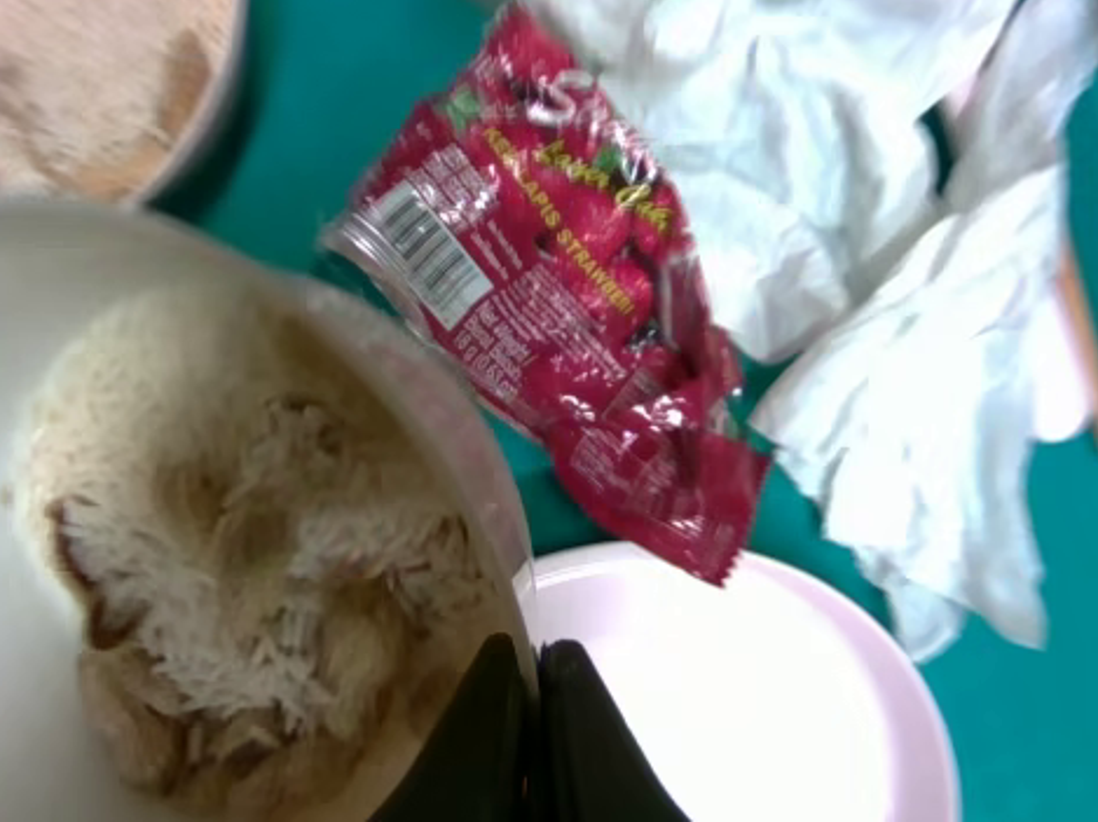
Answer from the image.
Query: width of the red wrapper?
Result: About 2.5 inches.
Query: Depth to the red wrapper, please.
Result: About 7.0 inches.
